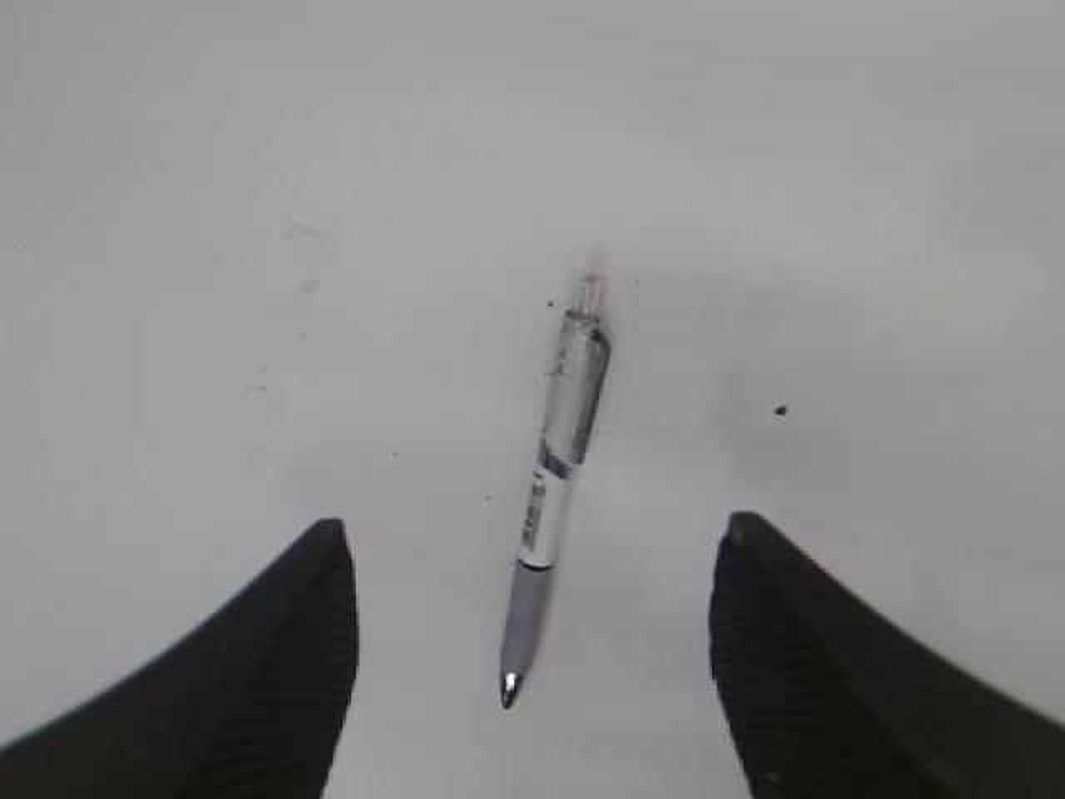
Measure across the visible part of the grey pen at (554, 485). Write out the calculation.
Physical span ~ 15.0 cm
Edges: (506, 708), (599, 278)
Apparent span = sqrt((599 - 506)**2 + (708 - 278)**2) = 440 px
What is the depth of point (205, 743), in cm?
6.8
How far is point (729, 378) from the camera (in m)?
0.249
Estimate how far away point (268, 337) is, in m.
0.274
